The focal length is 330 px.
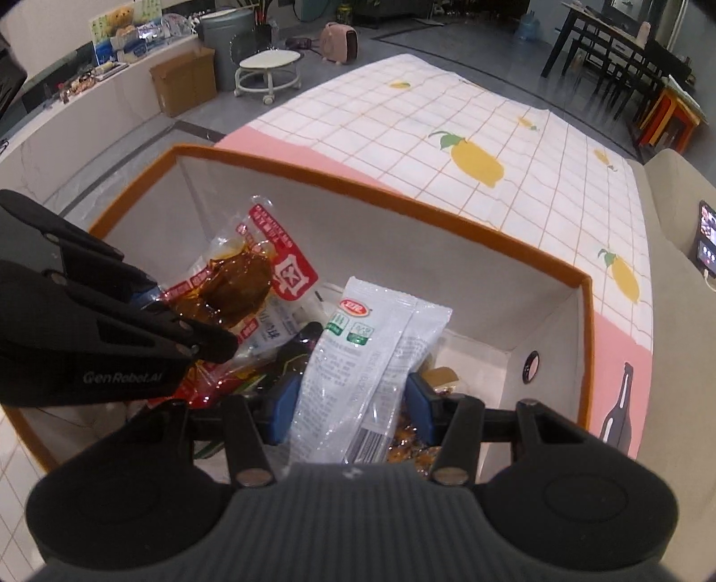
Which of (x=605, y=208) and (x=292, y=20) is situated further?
(x=292, y=20)

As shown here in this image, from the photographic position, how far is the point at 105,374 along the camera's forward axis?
0.073 metres

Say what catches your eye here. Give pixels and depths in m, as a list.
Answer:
- box (385, 197): 0.174 m
- green label (360, 338): 0.155 m
- white stool (269, 72): 1.082 m
- meat packet (242, 287): 0.175 m

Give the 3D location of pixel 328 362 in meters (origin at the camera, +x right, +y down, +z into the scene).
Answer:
(-0.012, 0.027, 0.149)

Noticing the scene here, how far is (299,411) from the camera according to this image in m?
0.138

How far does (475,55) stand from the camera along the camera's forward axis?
191.7 cm

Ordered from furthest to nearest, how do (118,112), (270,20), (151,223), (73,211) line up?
1. (270,20)
2. (118,112)
3. (73,211)
4. (151,223)

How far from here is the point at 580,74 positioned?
7.539 ft

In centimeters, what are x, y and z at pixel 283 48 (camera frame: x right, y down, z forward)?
(-42.6, -152.1, 155.8)

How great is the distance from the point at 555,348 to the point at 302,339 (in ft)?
0.517

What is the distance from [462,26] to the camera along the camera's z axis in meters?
2.552

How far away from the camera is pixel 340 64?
4.839 ft

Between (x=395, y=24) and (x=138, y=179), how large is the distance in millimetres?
3136

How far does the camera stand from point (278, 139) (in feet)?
1.267

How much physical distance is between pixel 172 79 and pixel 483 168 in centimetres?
134.6

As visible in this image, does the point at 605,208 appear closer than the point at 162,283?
No

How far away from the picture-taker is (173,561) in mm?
32

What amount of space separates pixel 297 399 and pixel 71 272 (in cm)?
11.6
